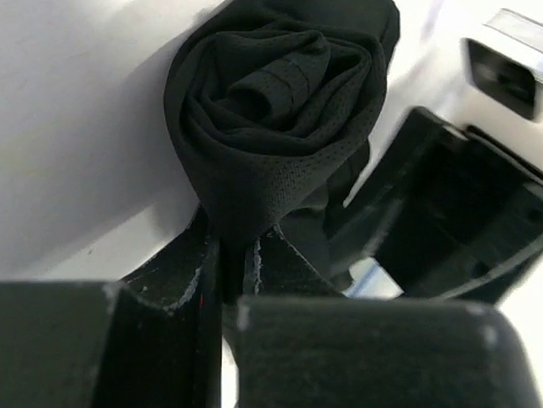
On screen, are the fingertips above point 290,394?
yes
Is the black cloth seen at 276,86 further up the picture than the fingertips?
yes
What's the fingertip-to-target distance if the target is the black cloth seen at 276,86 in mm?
46
